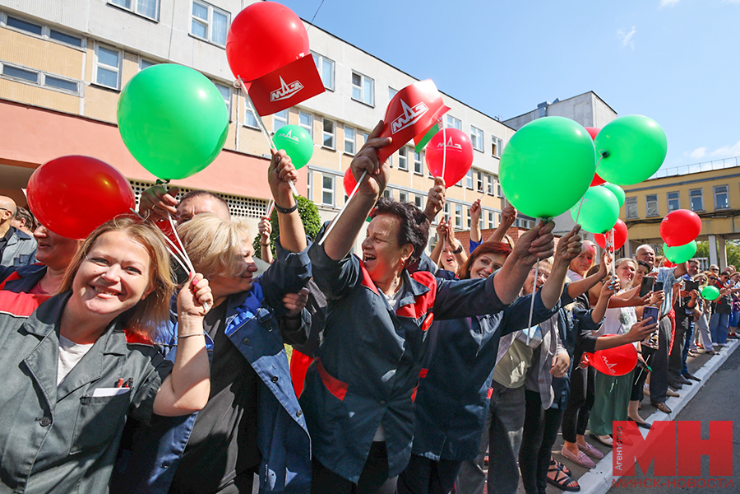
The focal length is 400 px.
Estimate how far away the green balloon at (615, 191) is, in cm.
371.3
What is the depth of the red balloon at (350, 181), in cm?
353.3
